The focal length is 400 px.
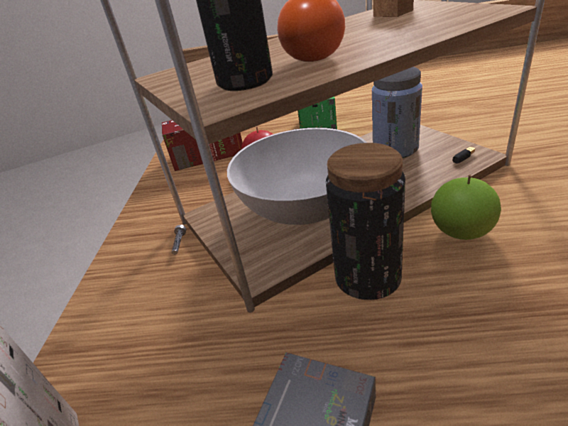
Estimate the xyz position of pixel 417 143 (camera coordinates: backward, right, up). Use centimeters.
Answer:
(-57.8, 19.4, 10.2)

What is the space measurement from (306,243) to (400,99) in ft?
0.775

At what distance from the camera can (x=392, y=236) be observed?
0.350 m

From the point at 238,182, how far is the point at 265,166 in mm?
65

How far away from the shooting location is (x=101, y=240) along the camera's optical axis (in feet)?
6.648

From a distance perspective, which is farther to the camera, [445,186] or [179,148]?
[179,148]

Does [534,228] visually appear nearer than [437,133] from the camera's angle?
Yes

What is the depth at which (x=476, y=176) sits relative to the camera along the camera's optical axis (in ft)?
1.735

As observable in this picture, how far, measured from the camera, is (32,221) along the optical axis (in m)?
2.284

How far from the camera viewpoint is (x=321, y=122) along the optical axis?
0.658 m

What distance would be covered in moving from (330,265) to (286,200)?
0.302 ft

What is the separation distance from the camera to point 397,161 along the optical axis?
325 millimetres

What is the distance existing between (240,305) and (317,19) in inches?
11.23

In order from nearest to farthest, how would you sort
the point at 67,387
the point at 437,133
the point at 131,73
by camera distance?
1. the point at 67,387
2. the point at 131,73
3. the point at 437,133

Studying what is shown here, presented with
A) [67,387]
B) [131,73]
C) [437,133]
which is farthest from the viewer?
[437,133]

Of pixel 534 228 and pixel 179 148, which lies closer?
pixel 534 228

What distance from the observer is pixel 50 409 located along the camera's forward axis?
0.288 metres

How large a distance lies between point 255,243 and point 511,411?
292 mm

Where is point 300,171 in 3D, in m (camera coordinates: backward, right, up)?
(-0.563, 0.024, 0.059)

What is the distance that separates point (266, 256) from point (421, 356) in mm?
191

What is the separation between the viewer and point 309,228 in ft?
1.576

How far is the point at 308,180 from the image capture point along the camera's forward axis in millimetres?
557

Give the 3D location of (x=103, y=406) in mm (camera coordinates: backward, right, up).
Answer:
(-345, -157, -168)
